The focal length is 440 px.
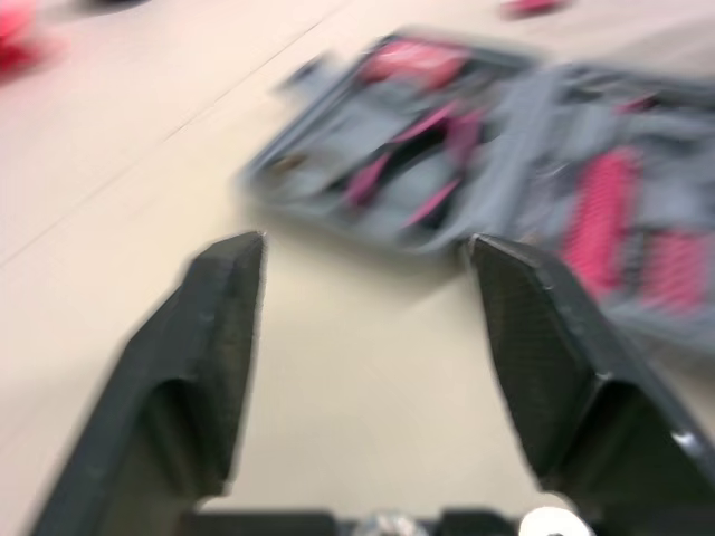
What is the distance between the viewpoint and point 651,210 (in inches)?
8.03

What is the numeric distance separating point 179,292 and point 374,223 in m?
0.160

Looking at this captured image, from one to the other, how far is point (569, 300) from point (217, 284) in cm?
5.4

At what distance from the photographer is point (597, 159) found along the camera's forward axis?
0.236 meters

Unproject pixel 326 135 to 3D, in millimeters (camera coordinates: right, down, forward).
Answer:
(-20, -85, 284)

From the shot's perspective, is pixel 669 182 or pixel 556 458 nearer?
pixel 556 458

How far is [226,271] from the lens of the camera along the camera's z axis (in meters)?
0.071

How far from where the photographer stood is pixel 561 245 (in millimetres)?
196

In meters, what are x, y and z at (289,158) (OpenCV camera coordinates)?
(-0.042, -0.068, 0.273)

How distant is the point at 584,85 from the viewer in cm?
28.8

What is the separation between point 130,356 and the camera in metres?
0.062

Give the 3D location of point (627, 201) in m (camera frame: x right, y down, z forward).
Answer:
(0.130, -0.032, 0.210)

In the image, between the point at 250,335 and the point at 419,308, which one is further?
the point at 419,308

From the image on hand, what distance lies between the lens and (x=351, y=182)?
9.80 inches

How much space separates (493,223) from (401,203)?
48 millimetres

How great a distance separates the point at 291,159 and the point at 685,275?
21.1 cm

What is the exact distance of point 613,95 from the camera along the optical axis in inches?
11.13

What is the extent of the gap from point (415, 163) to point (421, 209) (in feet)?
0.153

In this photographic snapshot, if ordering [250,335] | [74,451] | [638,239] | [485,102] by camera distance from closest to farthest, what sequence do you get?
[74,451]
[250,335]
[638,239]
[485,102]

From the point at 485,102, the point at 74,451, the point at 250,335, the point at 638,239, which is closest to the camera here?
the point at 74,451

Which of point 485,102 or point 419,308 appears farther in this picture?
point 485,102

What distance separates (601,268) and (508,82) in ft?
0.567

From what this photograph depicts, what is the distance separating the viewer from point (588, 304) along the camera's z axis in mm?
65
